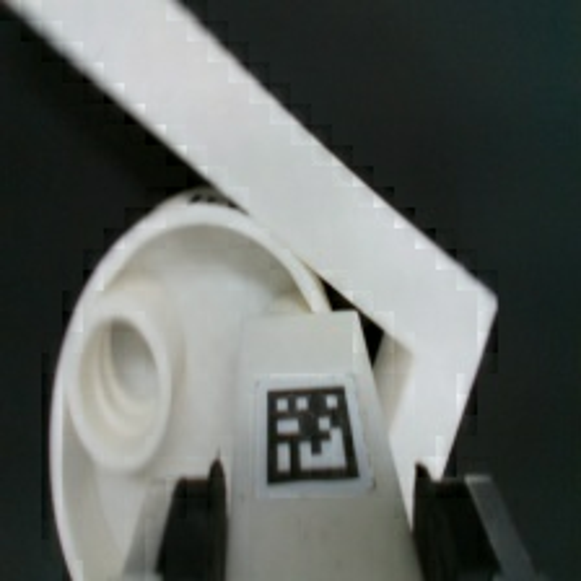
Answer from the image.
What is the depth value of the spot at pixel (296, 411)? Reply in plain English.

Seen from the camera, the spot at pixel (296, 411) lies at a depth of 0.085 metres.

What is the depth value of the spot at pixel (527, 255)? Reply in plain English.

Seen from the camera, the spot at pixel (527, 255) lies at a depth of 0.160 metres.

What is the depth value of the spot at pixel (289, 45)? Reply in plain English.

Seen from the camera, the spot at pixel (289, 45) lies at a depth of 0.147 metres.

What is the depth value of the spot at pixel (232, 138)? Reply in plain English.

Seen from the camera, the spot at pixel (232, 138) lies at a depth of 0.122 metres.

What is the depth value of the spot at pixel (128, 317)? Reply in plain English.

Seen from the camera, the spot at pixel (128, 317) lies at a depth of 0.128 metres.

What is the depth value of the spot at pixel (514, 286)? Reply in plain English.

Seen from the camera, the spot at pixel (514, 286) lies at a depth of 0.161 metres.

